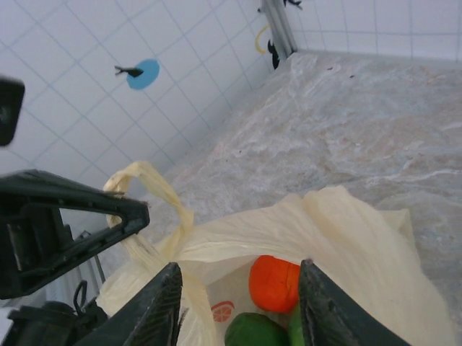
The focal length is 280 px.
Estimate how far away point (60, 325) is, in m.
0.375
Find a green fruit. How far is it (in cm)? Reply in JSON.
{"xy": [250, 329], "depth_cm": 29.7}
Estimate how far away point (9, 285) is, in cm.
15.5
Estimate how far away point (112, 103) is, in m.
0.619
